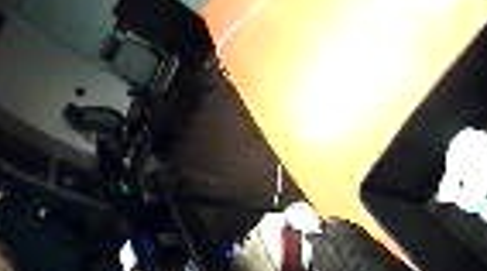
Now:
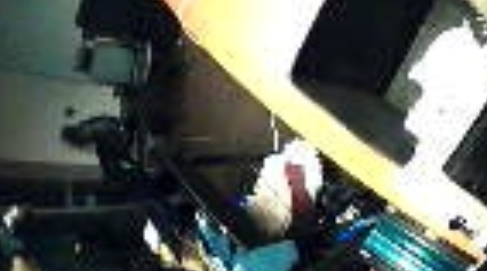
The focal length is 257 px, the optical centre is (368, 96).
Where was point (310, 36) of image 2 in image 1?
[390, 149]
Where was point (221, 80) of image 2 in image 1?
[237, 118]
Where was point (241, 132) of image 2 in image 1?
[243, 176]
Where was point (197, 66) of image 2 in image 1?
[215, 95]
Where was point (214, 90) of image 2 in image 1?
[226, 125]
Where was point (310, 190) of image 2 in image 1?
[304, 261]
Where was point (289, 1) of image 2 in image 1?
[339, 72]
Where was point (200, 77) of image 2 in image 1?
[216, 107]
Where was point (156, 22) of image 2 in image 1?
[190, 40]
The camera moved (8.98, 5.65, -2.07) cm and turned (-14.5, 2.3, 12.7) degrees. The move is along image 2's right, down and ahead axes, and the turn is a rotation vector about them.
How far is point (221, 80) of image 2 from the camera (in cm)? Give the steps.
Same point in image 1: (237, 118)
Lens distortion: too large to triangulate
Depth ≈ 222.8 cm
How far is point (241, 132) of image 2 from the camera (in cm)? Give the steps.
Same point in image 1: (243, 176)
Lens distortion: too large to triangulate
Depth ≈ 198.8 cm
